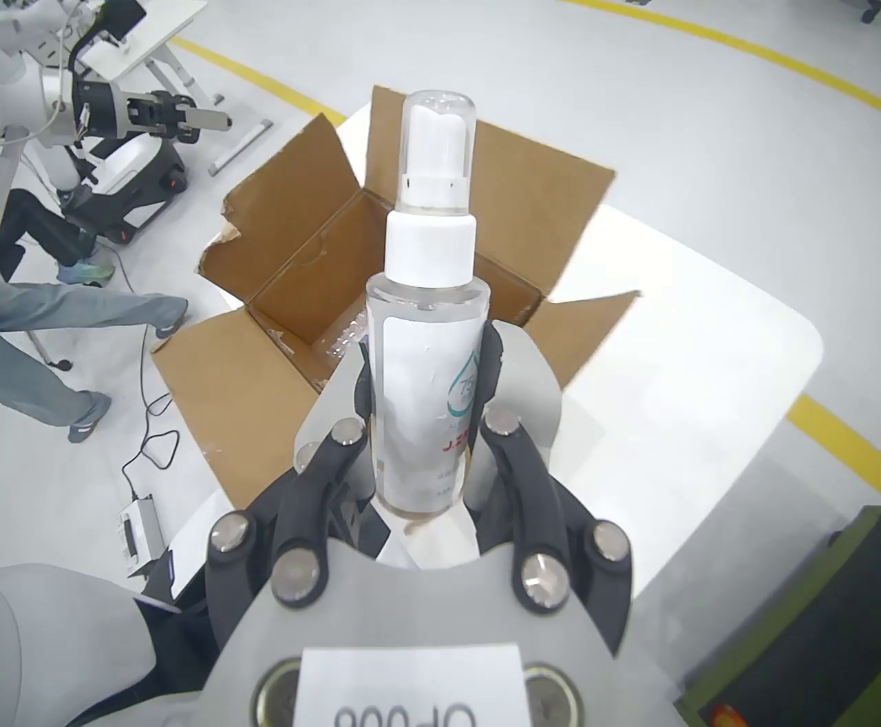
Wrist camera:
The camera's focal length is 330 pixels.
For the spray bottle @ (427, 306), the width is 0.039 m.
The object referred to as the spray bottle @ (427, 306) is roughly 0.140 m long.
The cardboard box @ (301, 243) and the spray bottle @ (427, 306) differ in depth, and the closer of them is the spray bottle.
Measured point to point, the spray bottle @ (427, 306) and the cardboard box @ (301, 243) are 0.396 m apart.
